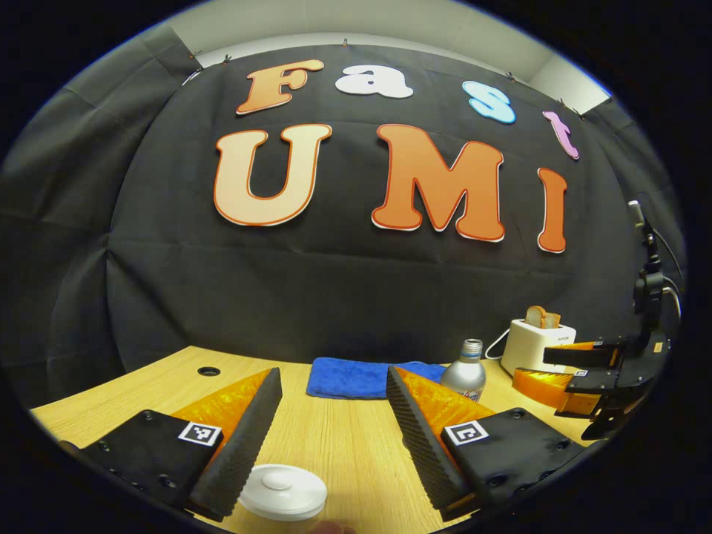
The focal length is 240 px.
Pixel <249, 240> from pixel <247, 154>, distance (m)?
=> ~0.274m
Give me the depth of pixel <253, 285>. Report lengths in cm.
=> Its depth is about 54.6cm.
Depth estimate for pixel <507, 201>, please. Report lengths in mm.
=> Its depth is about 520mm.
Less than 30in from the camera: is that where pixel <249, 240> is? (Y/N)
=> Y
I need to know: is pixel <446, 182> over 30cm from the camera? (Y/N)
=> Y
